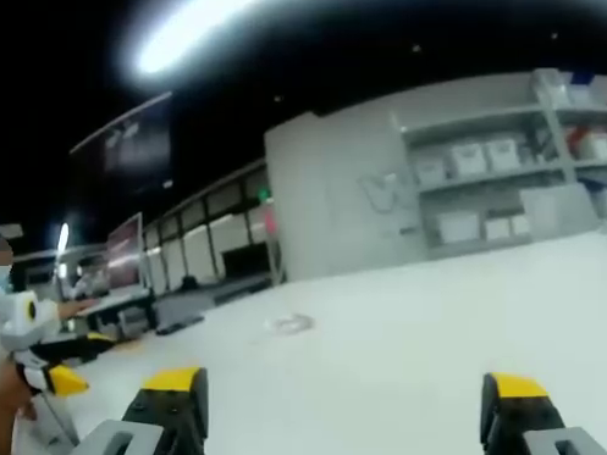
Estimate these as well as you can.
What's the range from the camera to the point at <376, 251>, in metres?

Approximately 2.918 metres

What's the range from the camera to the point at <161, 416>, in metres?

Approximately 0.062 metres

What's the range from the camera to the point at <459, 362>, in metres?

Approximately 0.205 metres

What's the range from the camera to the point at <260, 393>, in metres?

Approximately 0.248 metres

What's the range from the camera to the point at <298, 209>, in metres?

Approximately 3.429 metres

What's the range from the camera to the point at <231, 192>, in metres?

Approximately 4.206 metres

